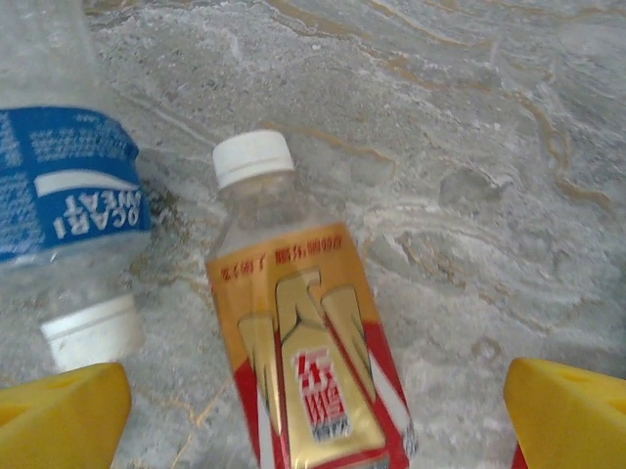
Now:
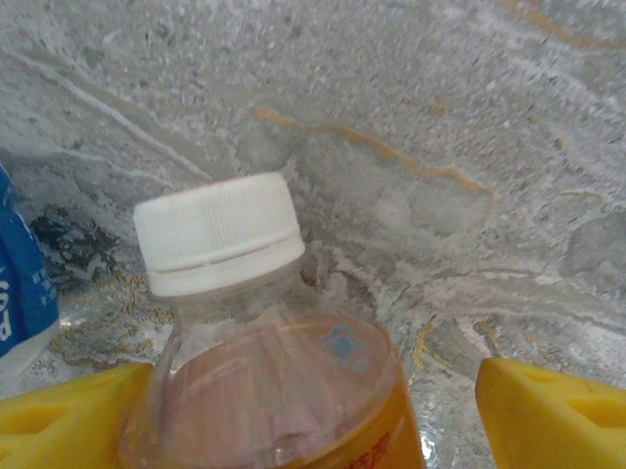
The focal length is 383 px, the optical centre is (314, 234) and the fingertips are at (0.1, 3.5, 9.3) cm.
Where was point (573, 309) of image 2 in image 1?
[449, 225]
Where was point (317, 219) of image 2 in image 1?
[299, 180]
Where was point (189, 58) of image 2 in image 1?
[225, 96]
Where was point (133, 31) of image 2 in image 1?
[195, 83]
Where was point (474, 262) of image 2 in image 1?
[390, 200]
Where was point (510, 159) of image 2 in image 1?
[401, 143]
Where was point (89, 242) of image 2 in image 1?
[161, 200]
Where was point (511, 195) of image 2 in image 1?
[405, 162]
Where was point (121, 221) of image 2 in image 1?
[182, 186]
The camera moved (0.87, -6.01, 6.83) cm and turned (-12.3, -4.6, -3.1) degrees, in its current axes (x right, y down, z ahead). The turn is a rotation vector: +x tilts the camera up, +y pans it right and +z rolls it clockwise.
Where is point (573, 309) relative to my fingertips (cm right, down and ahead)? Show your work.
Same point in image 1: (449, 225)
Lens distortion: small
With the camera's turn undone = (449, 225) rotated by (12.3, 4.6, 3.1) degrees = (492, 148)
Disparity in y = 148 - 309 = -161 px
Pixels from centre = 148 - 234 = -86 px
Depth = (focal length * move down - pixels from centre * move ahead) / disparity = (383 * (-6.01) - (-86) * 6.83) / (-161) = (-2301.83 - (-587.38)) / (-161) = -1714.45 / (-161) = 10.6 cm
Right of the camera = (x - centre x) * depth / focal length = (573 - 314) * 10.6 / 383 = 7.2 cm
Down from the camera = (y - centre y) * depth / focal length = (309 - 234) * 10.6 / 383 = 2.1 cm
Offset = (right, down, depth) - fingertips = (7.2, 2.1, 10.6) - (0.1, 3.5, 9.3) = (7.1, -1.4, 1.3) cm
Between the fingers? no
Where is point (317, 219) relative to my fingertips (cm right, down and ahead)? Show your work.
Same point in image 1: (299, 180)
Lens distortion: small
With the camera's turn undone = (299, 180) rotated by (12.3, 4.6, 3.1) degrees = (335, 92)
Disparity in y = 92 - 219 = -127 px
Pixels from centre = 92 - 234 = -142 px
Depth = (focal length * move down - pixels from centre * move ahead) / disparity = (383 * (-6.01) - (-142) * 6.83) / (-127) = (-2301.83 - (-969.86)) / (-127) = -1331.97 / (-127) = 10.5 cm
Right of the camera = (x - centre x) * depth / focal length = (317 - 314) * 10.5 / 383 = 0.1 cm
Down from the camera = (y - centre y) * depth / focal length = (219 - 234) * 10.5 / 383 = -0.4 cm
Offset = (right, down, depth) - fingertips = (0.1, -0.4, 10.5) - (0.1, 3.5, 9.3) = (0.0, -3.9, 1.2) cm
Between the fingers? no
